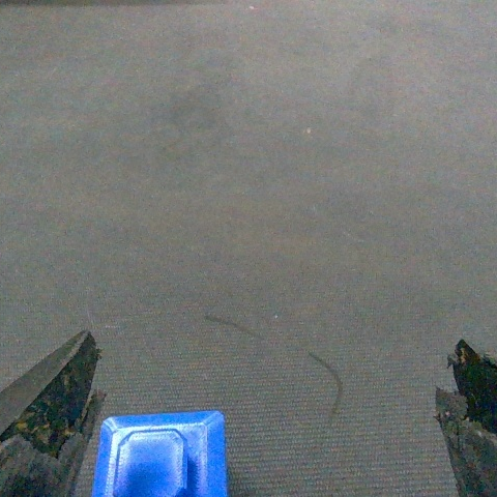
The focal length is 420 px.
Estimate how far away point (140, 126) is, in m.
0.435
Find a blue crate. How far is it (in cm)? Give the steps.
Location: (153, 455)
Endpoints: (98, 454), (225, 454)
Apparent size = 225 − 98 = 127 px
Actual size ≈ 4.0 cm
Distance = focal length × actual size ÷ apparent size = 420 × 4.0 ÷ 127 = 13.2 cm
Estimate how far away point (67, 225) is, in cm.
32.7
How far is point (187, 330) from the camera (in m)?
0.259
